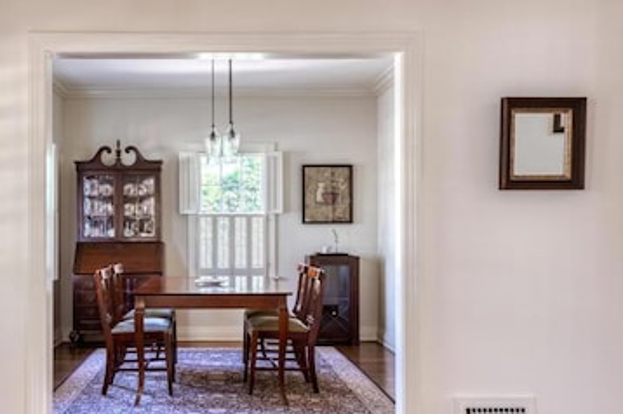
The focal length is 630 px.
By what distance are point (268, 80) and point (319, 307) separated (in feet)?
8.98

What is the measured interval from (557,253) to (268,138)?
3801mm

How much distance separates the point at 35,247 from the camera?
289cm

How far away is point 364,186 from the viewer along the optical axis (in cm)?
667

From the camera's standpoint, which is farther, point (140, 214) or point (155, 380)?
point (140, 214)

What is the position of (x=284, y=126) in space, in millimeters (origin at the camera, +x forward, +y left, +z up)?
(6574, 295, 829)

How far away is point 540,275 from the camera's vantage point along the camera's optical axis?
3.21 metres

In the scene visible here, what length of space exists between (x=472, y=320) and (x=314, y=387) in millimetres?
1622

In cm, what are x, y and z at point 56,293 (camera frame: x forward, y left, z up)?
(618, 261, -88)

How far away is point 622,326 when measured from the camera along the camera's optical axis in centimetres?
324

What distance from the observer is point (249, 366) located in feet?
14.7

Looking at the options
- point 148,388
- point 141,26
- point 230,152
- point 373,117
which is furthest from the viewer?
point 373,117

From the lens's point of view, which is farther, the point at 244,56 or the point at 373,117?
the point at 373,117

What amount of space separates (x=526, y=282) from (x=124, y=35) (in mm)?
2273

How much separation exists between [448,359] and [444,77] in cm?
135

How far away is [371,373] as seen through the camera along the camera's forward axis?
16.6 ft

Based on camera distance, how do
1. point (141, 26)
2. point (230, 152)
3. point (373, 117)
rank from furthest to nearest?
point (373, 117), point (230, 152), point (141, 26)

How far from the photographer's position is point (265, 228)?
257 inches

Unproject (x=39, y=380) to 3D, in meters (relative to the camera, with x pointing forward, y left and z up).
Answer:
(2.87, 1.31, -0.83)

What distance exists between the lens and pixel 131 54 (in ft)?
9.93

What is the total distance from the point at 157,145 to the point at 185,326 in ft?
6.14

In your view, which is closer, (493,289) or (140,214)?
(493,289)

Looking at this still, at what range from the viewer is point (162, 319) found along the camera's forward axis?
447 cm
